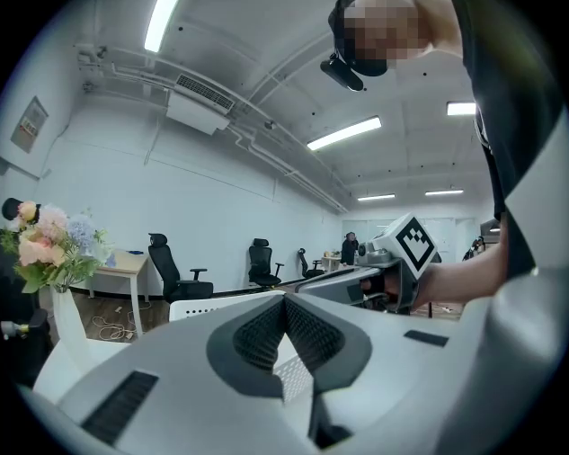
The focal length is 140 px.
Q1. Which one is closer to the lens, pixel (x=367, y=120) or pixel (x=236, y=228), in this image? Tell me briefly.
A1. Pixel (x=367, y=120).

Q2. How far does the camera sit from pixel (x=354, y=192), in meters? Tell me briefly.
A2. About 5.19m.

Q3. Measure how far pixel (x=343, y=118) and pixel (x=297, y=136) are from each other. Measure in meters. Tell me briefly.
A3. 1.13m

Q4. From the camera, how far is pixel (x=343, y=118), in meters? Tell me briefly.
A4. 2.14m or so.

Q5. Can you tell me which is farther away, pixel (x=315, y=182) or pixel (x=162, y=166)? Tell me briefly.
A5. It's pixel (x=315, y=182).

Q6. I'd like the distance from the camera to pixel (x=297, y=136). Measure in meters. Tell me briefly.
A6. Around 2.88m.

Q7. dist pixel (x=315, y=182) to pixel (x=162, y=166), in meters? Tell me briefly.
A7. Around 3.82m.

